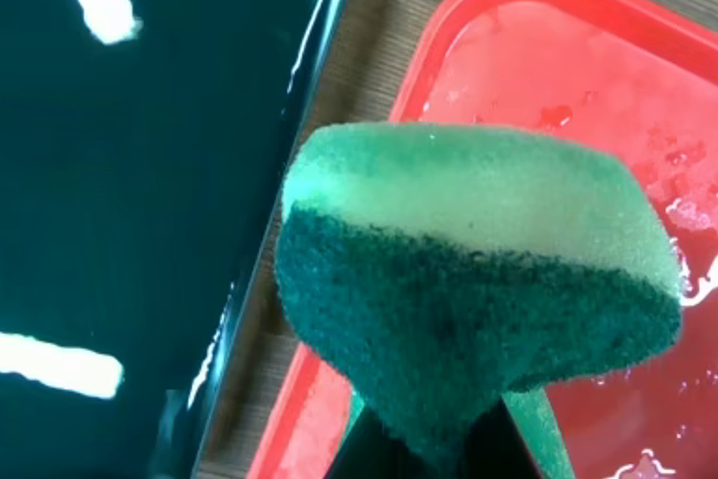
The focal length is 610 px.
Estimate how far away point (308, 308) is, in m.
0.073
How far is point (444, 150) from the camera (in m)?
0.078
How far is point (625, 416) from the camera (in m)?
0.293
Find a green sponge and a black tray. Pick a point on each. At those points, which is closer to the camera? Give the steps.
Green sponge: pixel (476, 273), depth: about 6.9 cm
Black tray: pixel (28, 133), depth: about 21.9 cm
Depths: 6.9 < 21.9
Closer: green sponge
